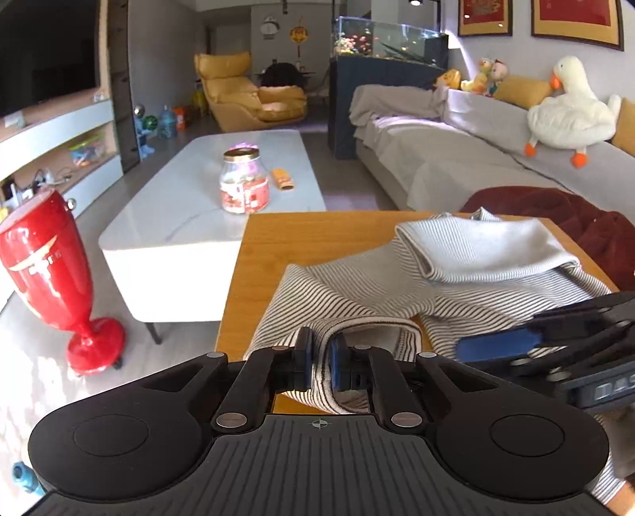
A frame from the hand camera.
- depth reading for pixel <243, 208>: 67.7 centimetres
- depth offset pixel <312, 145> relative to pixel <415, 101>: 83.5 centimetres
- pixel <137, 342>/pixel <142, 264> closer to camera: Pixel <142, 264>
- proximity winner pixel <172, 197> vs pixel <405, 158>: Pixel <172, 197>
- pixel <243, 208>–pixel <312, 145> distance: 229.9 centimetres
